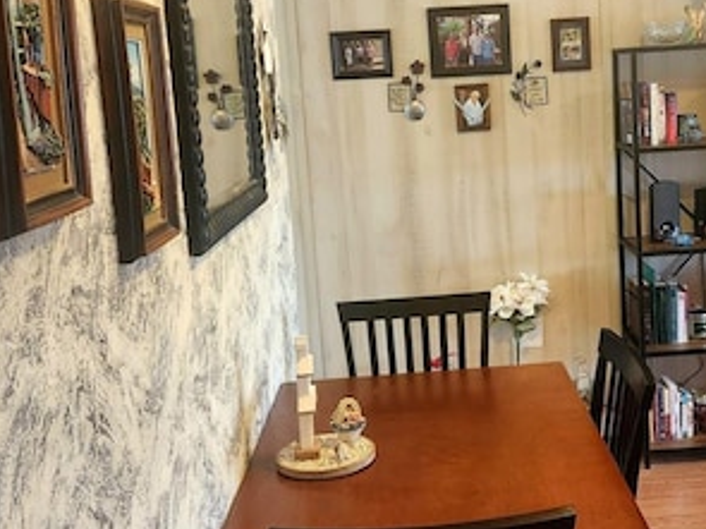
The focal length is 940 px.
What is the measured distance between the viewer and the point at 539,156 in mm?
4034

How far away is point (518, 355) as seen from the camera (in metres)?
4.16

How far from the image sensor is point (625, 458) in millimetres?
2143

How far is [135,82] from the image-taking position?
59.1 inches

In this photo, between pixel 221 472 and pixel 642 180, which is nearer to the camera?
pixel 221 472

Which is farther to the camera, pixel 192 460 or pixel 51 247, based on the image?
pixel 192 460

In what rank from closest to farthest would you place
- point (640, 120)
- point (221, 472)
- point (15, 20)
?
1. point (15, 20)
2. point (221, 472)
3. point (640, 120)

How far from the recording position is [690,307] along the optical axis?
4.01 m

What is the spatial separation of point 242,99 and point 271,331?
0.75m

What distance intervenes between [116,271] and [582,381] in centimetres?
318

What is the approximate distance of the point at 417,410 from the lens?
8.24 feet

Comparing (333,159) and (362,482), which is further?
(333,159)

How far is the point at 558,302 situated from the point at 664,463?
32.2 inches

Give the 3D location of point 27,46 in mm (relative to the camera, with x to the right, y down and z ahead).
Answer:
(-353, -240, 1073)

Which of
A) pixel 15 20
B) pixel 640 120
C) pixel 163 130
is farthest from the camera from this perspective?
pixel 640 120

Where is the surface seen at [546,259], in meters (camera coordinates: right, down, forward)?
(0.87, -0.02, 4.12)

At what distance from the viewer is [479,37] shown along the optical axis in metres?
3.94

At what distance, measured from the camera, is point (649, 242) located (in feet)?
12.5

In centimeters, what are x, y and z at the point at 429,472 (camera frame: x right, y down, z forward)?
(17, 45, 207)

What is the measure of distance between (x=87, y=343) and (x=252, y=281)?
4.03ft

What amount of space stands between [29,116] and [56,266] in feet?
0.68

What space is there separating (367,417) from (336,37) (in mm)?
2042

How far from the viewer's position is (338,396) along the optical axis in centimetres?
277
